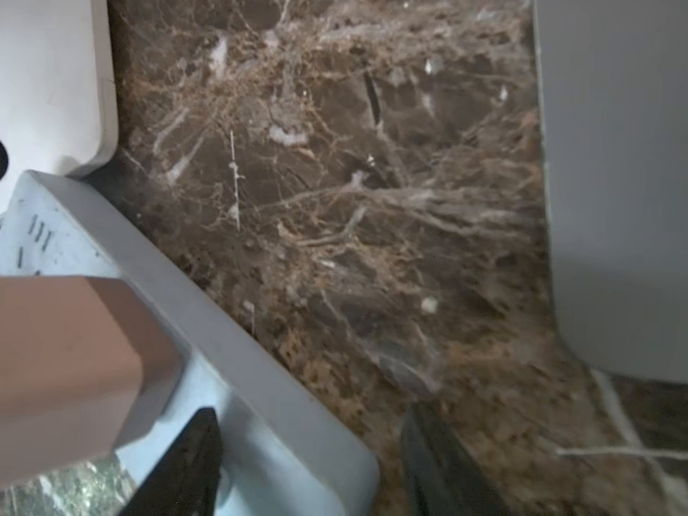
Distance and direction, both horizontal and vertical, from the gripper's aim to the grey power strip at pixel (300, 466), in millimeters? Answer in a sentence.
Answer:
Getting the TCP in line with the grey power strip at pixel (300, 466) takes 4mm to the left and 1mm down.
